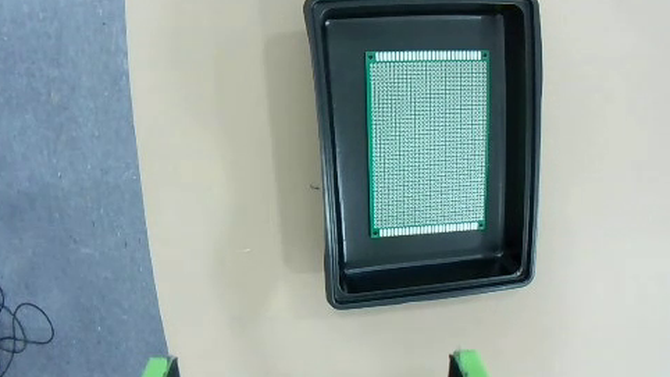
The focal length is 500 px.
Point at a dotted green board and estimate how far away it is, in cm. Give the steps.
Location: (427, 96)
Endpoints: (427, 50), (431, 232)
Size in pixels = √((431 − 427)² + (232 − 50)²) = 182 px
True size ≈ 11.9 cm
Depth = focal length × true size ÷ size in pixels = 500 × 11.9 ÷ 182 = 32.7 cm
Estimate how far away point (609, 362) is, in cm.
37.9
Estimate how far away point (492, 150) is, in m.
0.314
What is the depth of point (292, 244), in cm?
33.1
